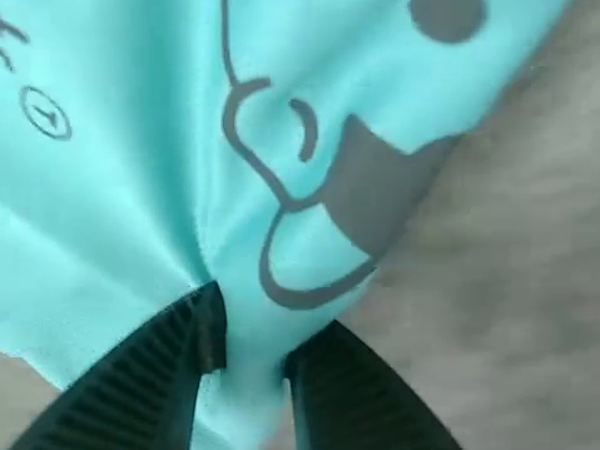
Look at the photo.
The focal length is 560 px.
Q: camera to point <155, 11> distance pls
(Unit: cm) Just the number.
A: 11.6
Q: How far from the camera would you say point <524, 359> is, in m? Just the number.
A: 0.163
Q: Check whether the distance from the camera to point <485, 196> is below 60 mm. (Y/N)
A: N
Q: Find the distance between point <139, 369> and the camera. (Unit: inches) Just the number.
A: 3.9
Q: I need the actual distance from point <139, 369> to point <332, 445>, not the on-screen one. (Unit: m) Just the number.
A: 0.036
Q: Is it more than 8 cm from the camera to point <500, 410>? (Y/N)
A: Y
